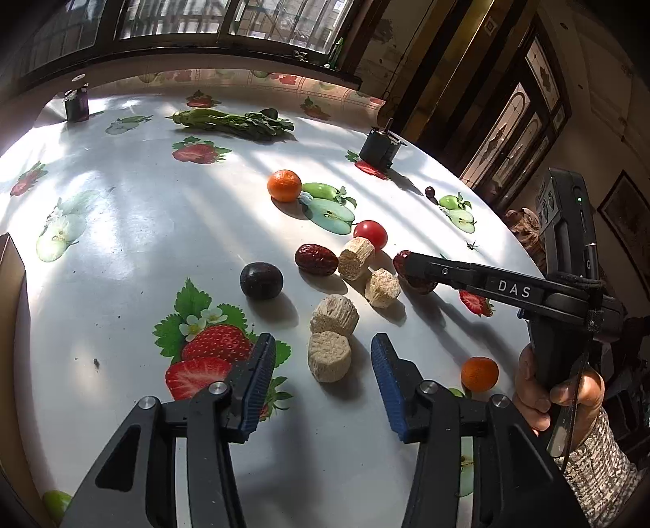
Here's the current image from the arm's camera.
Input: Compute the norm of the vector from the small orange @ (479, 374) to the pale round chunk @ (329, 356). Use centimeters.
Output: 12.7 cm
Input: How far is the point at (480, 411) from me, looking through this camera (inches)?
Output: 2.5 in
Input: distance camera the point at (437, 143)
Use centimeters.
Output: 121.7 cm
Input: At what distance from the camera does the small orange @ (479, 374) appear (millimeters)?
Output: 156 mm
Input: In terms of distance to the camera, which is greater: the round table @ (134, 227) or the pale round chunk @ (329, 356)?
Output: the round table
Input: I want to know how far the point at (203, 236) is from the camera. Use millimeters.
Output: 176 mm
